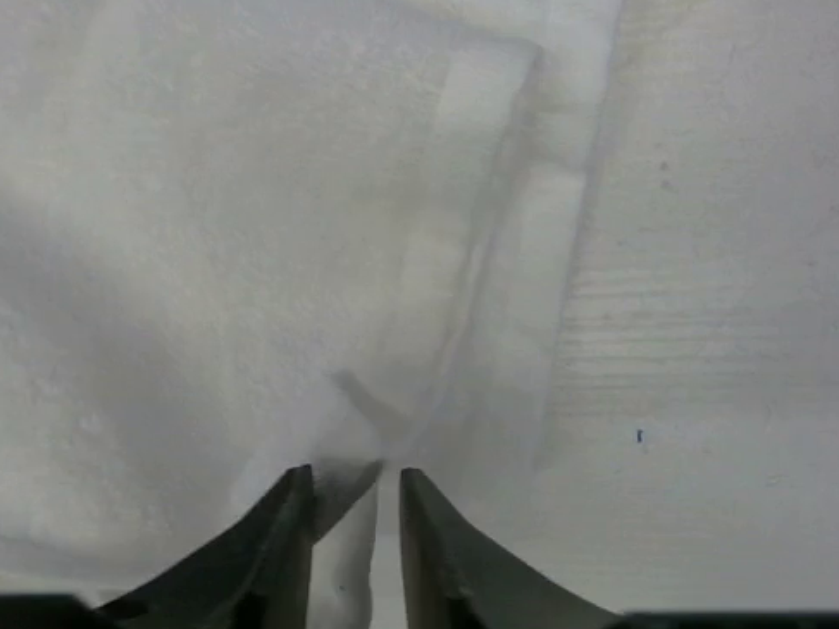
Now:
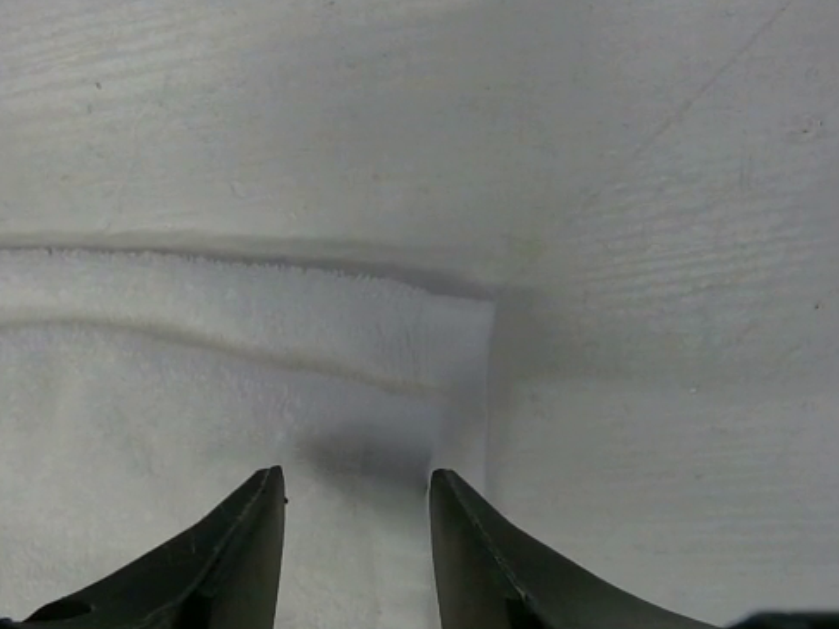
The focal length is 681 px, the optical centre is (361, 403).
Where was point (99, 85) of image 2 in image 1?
out of view
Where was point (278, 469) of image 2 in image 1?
on the gripper
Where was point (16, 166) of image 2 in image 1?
out of view
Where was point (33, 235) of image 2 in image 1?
out of view
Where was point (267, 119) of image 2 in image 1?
out of view
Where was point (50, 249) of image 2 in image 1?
out of view
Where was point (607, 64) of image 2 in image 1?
out of view
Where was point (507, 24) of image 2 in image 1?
out of view
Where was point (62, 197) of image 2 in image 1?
out of view
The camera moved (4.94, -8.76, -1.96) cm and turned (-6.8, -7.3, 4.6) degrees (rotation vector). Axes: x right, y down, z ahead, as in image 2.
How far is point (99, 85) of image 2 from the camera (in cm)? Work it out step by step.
Same point in image 1: out of view, so can't triangulate
Depth by eye ≈ 15.8 cm
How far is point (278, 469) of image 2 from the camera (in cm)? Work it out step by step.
Same point in image 1: it moves with the camera, so can't triangulate
Depth by eye ≈ 15.4 cm
